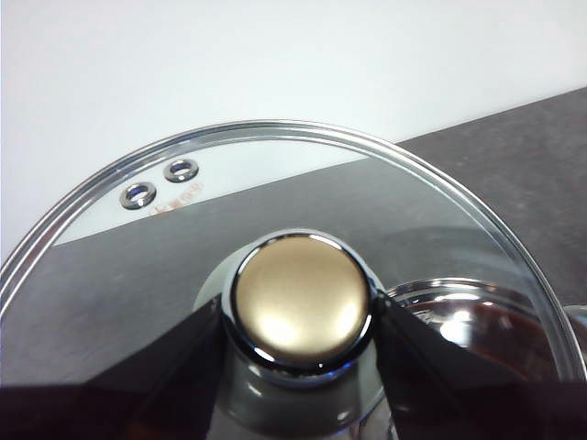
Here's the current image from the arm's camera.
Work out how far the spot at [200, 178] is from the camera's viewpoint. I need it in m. Approximately 0.800m.
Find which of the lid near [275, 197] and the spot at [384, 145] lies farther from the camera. The lid near [275, 197] is farther.
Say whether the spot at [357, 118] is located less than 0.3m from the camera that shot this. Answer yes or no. No
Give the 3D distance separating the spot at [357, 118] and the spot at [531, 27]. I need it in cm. The distance is about 38.3cm.
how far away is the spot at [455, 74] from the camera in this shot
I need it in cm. I'd say 83.0cm.
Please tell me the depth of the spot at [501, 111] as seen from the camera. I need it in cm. 92.6cm or so.
